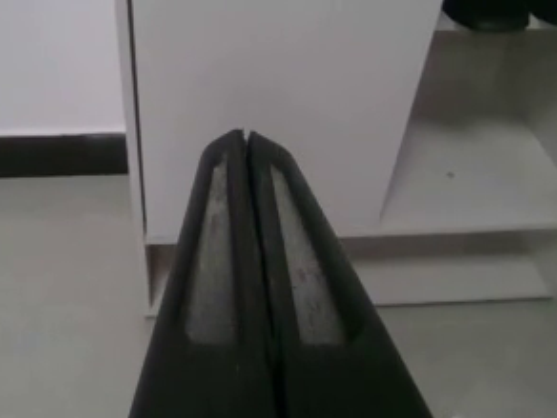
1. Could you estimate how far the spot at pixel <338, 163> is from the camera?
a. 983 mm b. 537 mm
b
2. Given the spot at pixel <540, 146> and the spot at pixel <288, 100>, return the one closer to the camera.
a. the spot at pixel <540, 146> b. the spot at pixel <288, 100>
b
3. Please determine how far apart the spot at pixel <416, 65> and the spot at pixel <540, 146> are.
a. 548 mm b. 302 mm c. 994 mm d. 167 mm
b
